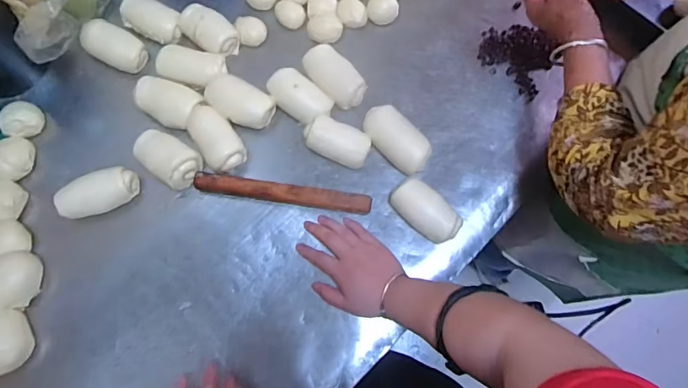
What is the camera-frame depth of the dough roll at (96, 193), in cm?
63.5
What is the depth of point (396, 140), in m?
0.642
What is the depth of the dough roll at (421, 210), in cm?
63.4
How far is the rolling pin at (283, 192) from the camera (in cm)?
64.4
